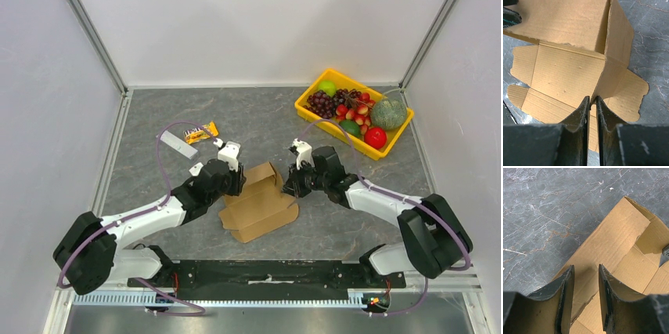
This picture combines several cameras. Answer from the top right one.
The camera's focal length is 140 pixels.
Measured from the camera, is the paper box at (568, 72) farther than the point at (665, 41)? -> Yes
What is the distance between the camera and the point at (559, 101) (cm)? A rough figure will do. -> Approximately 25 centimeters
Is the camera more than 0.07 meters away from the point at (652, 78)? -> Yes
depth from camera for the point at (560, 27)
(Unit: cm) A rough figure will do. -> Approximately 13 centimeters
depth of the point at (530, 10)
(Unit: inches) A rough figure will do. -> Approximately 6 inches
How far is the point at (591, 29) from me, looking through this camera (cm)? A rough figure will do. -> Approximately 12 centimeters
